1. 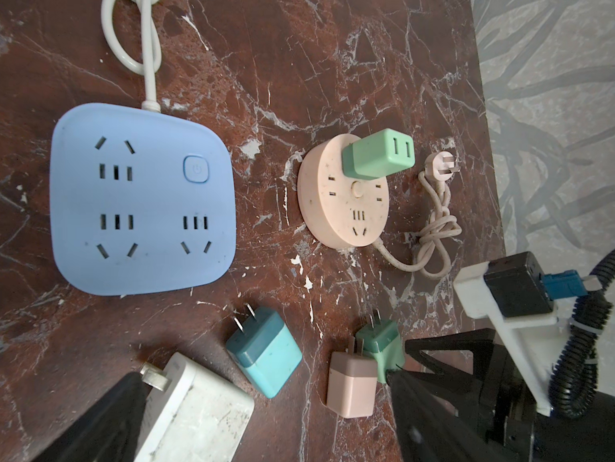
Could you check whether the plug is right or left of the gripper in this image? Left
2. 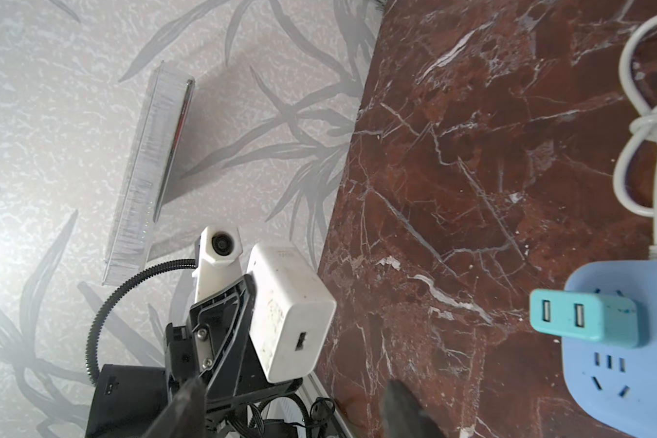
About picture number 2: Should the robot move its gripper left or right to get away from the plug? Left
